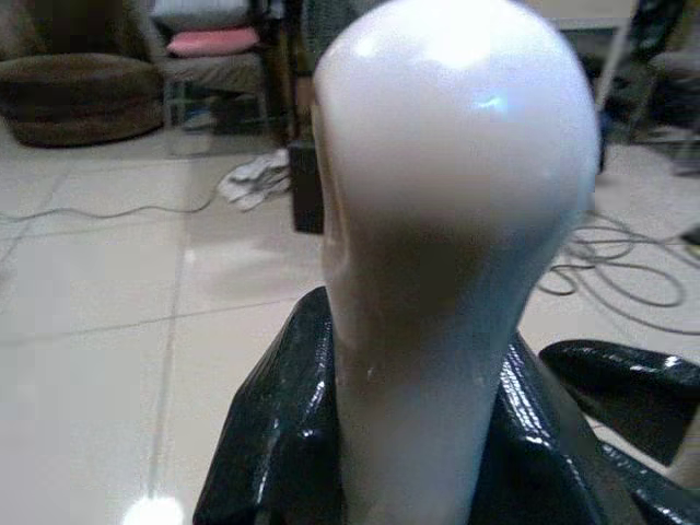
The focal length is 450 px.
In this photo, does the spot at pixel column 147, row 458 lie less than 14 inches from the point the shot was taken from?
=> No
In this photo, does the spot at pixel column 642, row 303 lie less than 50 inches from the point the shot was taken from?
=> Yes
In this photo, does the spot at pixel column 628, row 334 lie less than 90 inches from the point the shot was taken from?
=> Yes
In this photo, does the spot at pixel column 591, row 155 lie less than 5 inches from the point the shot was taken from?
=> Yes
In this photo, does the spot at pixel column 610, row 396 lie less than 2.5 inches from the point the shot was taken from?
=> No
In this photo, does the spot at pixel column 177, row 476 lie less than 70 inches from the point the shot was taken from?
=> Yes
